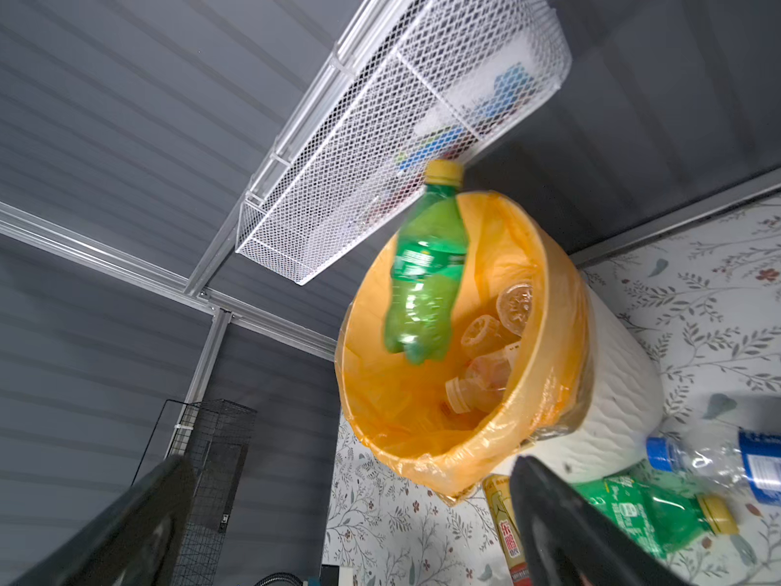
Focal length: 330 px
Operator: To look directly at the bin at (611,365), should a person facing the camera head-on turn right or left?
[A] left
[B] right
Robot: [A] left
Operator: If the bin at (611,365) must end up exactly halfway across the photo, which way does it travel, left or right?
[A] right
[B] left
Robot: [B] left
